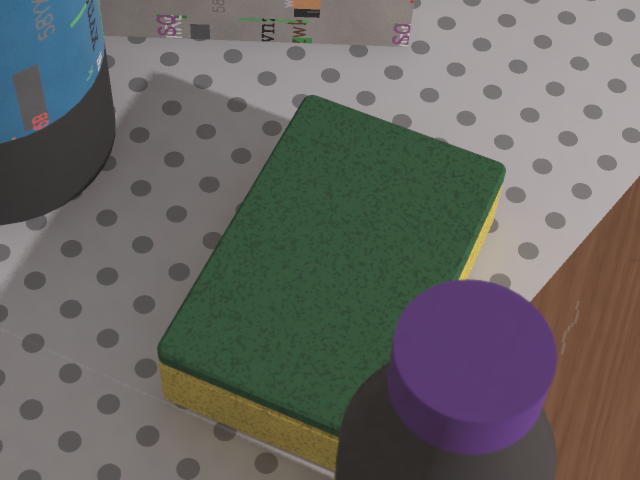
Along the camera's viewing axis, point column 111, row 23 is 45 cm out.
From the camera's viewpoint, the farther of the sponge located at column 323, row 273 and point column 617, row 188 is point column 617, row 188.
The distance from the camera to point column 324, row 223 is 38 cm.
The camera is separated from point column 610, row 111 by 45 cm.
